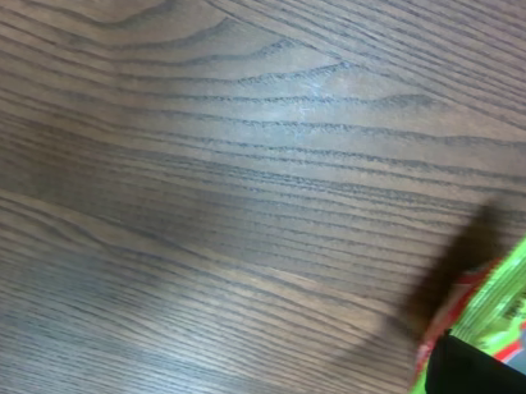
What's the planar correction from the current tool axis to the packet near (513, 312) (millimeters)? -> Go 148 millimeters right and 57 millimeters down.
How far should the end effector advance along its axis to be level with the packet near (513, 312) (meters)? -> About 0.085 meters, forward only.
